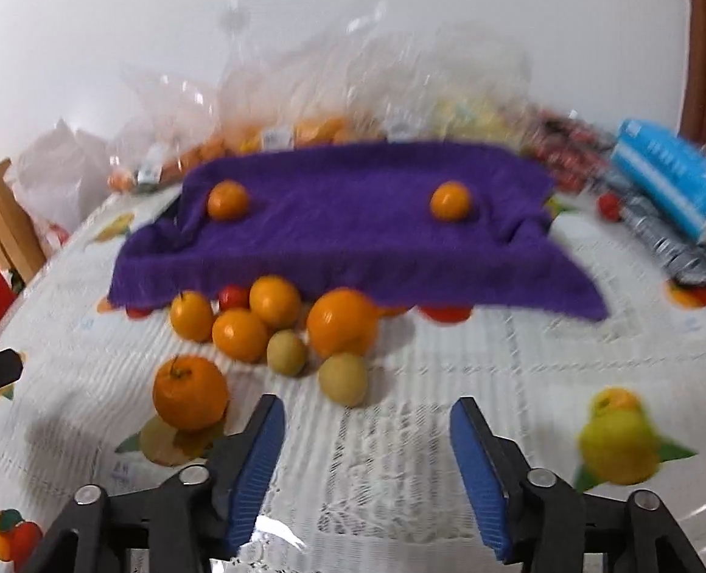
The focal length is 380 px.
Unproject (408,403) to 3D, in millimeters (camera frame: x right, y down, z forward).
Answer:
(29, 62, 191)

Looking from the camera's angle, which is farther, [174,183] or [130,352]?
[174,183]

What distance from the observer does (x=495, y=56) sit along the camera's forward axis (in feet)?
0.913

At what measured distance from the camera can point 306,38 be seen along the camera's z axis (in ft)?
1.127

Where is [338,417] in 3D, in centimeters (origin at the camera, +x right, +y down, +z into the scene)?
(-0.8, 6.9, 19.1)

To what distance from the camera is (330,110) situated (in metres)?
0.439

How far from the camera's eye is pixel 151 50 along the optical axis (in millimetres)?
489

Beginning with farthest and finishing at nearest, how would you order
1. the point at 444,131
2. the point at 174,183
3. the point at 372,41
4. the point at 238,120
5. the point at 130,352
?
the point at 174,183 → the point at 238,120 → the point at 444,131 → the point at 372,41 → the point at 130,352

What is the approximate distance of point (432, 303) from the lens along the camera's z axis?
9.51 inches

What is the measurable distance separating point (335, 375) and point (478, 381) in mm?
80

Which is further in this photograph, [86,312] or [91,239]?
[91,239]

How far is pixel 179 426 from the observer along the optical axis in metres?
0.176

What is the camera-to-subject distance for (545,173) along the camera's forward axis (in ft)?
1.091

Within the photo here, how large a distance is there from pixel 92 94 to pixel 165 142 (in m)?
0.351

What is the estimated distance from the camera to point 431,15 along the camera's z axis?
425mm

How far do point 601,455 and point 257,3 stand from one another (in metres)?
0.508

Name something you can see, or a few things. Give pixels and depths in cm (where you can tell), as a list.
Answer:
- larger orange (189, 392): 17.4 cm
- blue tissue pack (681, 187)
- purple towel (347, 236)
- small red fruit (235, 294): 24.9 cm

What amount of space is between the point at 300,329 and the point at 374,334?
58mm
